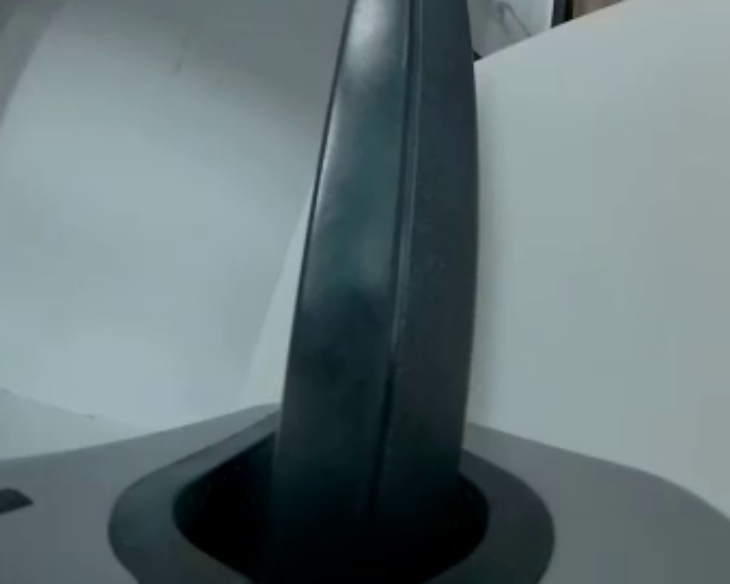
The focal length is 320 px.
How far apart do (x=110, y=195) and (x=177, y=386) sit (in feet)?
1.246

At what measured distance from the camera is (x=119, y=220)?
0.485m

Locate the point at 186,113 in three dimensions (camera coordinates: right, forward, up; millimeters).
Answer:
(-328, 487, 318)

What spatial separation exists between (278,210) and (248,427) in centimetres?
57.1

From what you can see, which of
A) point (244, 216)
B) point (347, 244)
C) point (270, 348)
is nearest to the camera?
point (347, 244)

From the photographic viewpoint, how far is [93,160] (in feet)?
1.438

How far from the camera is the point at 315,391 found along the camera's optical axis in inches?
2.82

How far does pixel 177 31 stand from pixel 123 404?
711 mm

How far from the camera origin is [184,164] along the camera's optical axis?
1.677 feet

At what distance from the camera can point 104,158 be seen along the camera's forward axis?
446 millimetres

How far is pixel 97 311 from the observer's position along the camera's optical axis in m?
0.495

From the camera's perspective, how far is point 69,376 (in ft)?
1.563

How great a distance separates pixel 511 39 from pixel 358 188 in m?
1.060

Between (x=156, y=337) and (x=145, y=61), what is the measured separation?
51.6cm

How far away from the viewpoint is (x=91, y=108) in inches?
16.13

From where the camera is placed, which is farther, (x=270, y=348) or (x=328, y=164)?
(x=270, y=348)

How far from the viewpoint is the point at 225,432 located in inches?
3.35

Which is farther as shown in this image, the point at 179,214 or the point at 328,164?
the point at 179,214

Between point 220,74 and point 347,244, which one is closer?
point 347,244

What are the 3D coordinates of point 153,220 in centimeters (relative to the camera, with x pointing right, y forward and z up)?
(-38.0, 51.1, 11.9)

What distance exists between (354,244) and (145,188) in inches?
23.50

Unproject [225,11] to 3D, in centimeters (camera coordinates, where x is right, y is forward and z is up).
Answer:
(-27.1, 45.6, 53.2)

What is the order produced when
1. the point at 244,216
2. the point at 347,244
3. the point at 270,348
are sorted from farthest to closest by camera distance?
the point at 244,216 > the point at 270,348 > the point at 347,244
